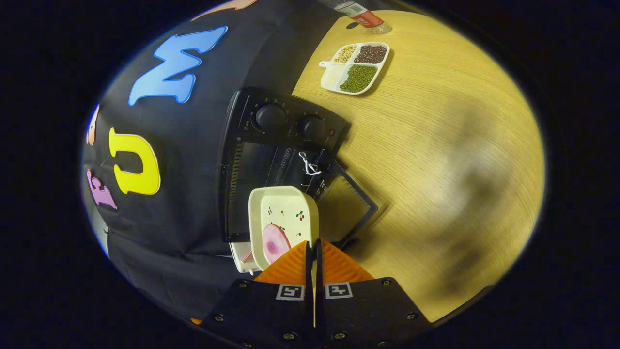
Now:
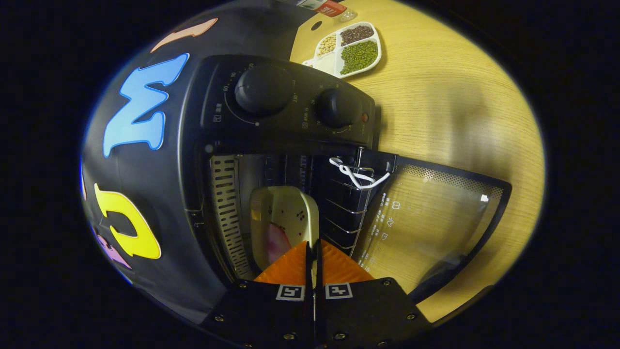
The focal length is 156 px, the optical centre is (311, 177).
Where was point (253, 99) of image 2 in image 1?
[264, 124]
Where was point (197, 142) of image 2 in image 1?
[233, 134]
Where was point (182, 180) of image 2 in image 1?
[222, 152]
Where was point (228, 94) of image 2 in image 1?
[252, 117]
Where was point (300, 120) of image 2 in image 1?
[286, 132]
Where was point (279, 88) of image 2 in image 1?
[277, 119]
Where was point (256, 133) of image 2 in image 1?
[263, 137]
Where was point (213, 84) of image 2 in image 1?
[245, 109]
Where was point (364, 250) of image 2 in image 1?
hidden
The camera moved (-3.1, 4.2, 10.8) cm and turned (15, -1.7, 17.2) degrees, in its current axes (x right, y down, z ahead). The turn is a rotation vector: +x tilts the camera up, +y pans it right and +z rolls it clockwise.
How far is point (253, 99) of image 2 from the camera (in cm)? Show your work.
Same point in image 1: (264, 124)
Lens distortion: too large to triangulate
Depth: about 7.1 cm
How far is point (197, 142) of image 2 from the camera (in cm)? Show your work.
Same point in image 1: (233, 134)
Lens distortion: too large to triangulate
Depth: about 7.1 cm
